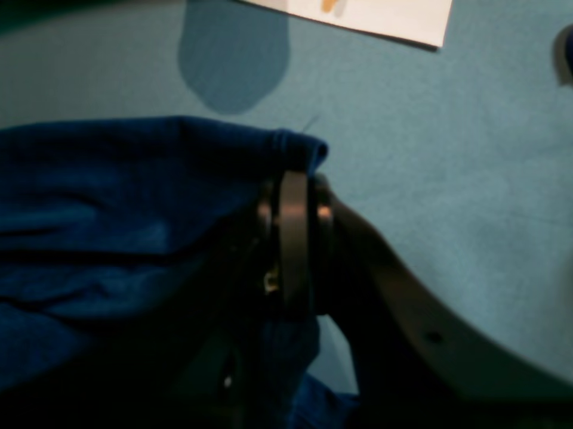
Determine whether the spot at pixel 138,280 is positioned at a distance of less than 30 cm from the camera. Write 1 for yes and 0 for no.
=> 1
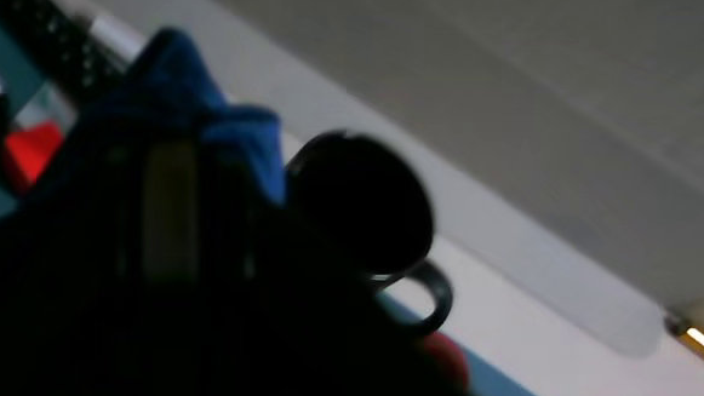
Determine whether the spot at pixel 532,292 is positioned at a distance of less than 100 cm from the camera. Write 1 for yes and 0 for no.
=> 1
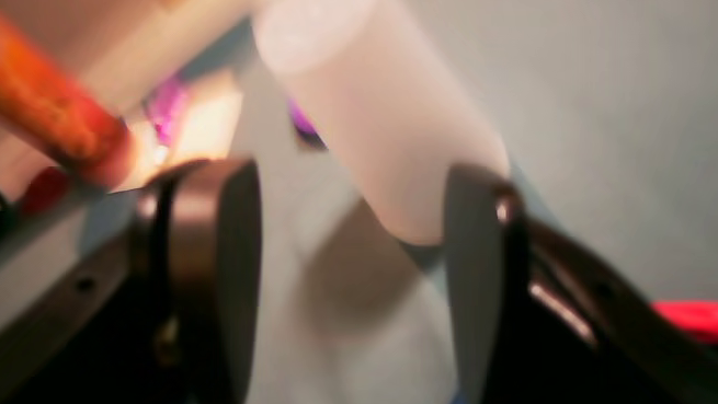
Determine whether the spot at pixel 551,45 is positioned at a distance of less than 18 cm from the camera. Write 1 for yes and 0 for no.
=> 0
